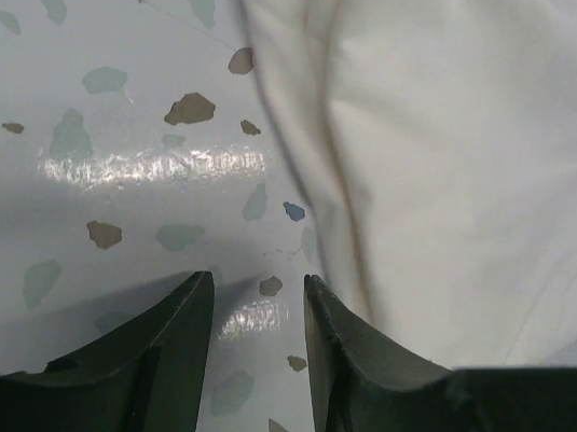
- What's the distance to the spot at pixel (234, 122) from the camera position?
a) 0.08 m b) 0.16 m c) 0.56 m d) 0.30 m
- b
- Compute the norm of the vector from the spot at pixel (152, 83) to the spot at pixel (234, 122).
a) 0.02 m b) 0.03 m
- b
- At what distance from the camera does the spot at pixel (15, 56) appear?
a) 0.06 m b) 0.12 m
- b
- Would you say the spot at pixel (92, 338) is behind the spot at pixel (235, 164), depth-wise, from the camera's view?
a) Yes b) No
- b
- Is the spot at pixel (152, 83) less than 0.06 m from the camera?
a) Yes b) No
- b
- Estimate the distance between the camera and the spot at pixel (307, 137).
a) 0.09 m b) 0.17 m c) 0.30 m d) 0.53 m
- b
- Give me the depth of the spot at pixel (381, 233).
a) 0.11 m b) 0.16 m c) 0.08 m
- b
